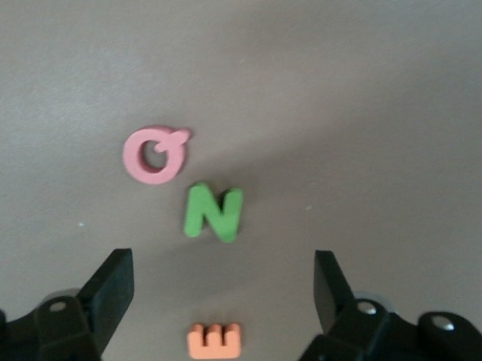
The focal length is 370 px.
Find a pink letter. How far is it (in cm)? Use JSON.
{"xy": [171, 140], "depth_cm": 20.3}
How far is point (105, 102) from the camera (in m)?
0.206
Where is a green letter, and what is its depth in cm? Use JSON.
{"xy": [203, 205], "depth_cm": 21.1}
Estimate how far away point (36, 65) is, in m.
0.202
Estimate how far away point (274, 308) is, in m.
0.234
